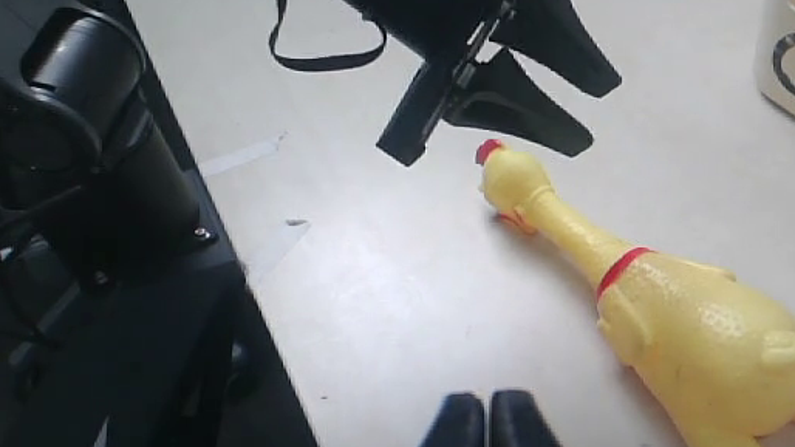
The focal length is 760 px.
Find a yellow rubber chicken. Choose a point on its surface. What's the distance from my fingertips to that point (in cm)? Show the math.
Where the fingertips would meet: at (482, 446), depth: about 12.0 cm
Yellow rubber chicken: at (724, 356), depth: about 39.2 cm
Ahead = object depth - fingertip depth = 39.2 - 12.0 = 27.2 cm
Right of the fingertips: about 12.3 cm
Down from the fingertips: about 2.6 cm
Distance = sqrt(ahead^2 + right^2 + down^2) = sqrt(27.2^2 + 12.3^2 + 2.6^2) = 30.0 cm
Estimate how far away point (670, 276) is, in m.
0.44
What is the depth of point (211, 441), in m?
0.57
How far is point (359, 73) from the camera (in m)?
0.71
